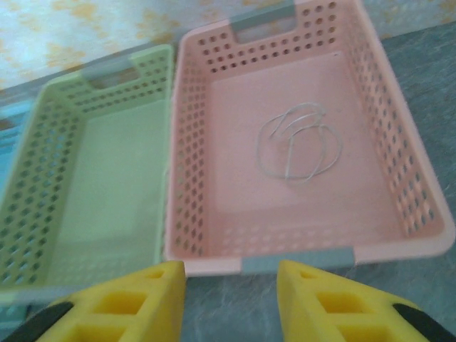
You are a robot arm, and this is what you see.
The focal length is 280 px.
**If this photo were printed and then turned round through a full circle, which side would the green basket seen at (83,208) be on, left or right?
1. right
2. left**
2

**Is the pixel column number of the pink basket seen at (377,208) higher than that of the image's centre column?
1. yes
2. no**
1

